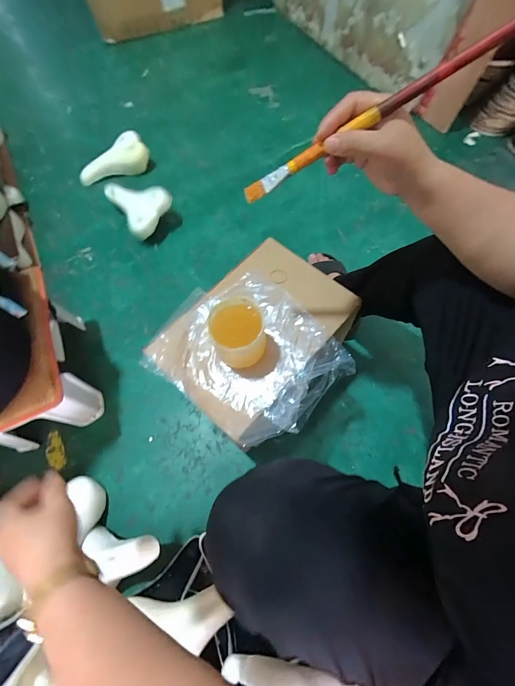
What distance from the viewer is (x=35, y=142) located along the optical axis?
116.1 cm

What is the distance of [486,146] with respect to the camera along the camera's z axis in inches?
44.61

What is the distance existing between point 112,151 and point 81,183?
0.574 feet

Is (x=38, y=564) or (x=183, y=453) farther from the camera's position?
(x=183, y=453)

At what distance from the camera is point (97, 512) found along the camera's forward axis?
0.666 m

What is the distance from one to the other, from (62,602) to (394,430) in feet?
2.232

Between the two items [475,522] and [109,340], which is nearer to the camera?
[475,522]

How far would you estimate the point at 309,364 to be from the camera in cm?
54.5

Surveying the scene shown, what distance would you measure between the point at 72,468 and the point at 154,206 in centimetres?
75.0

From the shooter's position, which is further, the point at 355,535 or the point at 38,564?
the point at 355,535

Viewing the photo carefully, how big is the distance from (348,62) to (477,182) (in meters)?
1.530

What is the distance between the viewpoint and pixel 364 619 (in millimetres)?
268

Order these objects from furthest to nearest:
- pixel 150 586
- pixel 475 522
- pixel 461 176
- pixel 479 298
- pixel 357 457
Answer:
pixel 357 457 > pixel 150 586 > pixel 479 298 > pixel 461 176 > pixel 475 522

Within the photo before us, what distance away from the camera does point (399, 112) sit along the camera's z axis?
308 millimetres

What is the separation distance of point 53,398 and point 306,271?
1.811 ft

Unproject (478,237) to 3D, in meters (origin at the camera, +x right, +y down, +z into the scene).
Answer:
(0.251, -0.120, 0.349)

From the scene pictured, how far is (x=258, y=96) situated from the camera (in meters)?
1.343

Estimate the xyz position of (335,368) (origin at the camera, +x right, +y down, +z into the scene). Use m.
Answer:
(0.139, 0.046, 0.547)

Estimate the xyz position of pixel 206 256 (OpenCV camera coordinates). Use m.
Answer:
(-0.162, -0.275, 0.973)

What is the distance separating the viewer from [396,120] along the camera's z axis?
12.18 inches

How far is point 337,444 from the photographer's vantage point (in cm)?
71.8

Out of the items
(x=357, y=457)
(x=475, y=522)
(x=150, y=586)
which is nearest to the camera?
(x=475, y=522)

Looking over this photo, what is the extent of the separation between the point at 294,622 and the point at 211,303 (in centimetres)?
47.5
